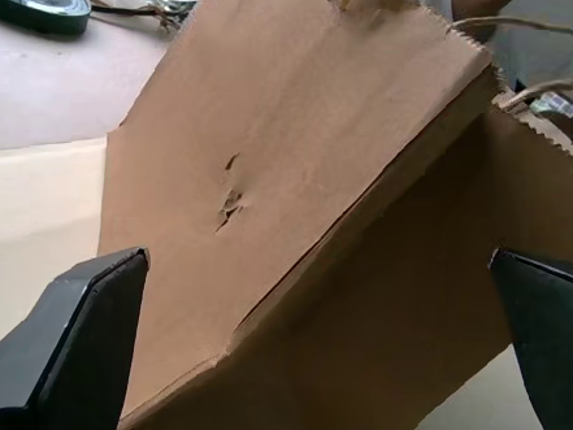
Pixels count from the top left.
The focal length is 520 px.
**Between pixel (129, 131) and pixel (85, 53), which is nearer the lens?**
pixel (129, 131)

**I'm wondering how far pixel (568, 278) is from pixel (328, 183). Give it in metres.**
0.049 metres

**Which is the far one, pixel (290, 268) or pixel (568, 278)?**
pixel (290, 268)

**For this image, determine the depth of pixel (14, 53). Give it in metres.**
0.327 metres

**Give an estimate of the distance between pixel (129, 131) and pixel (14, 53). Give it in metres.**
0.130 metres

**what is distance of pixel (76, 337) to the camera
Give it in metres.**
0.066 metres

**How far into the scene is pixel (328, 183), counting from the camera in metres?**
0.110 metres

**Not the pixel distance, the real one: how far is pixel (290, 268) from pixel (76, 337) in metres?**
0.049 metres

